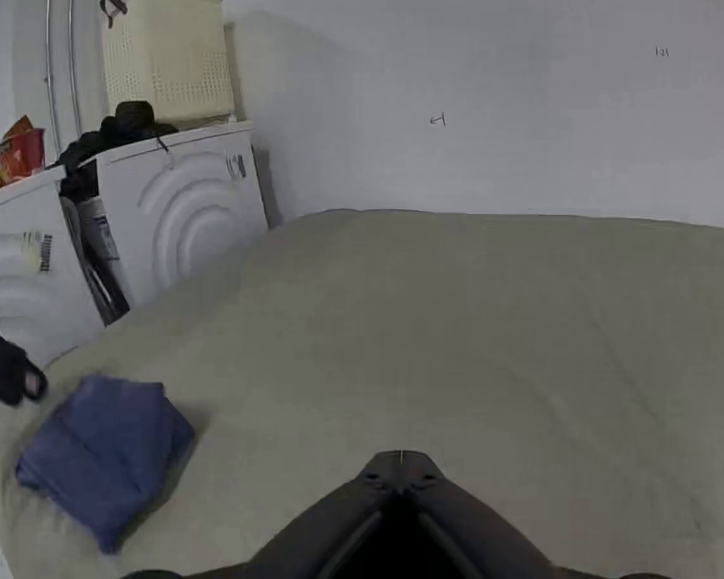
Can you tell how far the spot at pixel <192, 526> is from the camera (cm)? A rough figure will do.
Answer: About 23cm
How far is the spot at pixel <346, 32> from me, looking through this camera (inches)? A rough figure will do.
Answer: About 37in
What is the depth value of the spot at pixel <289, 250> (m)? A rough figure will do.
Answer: About 0.83m
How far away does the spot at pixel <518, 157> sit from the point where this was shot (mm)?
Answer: About 889mm
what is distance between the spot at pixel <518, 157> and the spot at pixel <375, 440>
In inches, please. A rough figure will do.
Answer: About 35in
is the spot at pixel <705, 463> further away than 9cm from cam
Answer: Yes
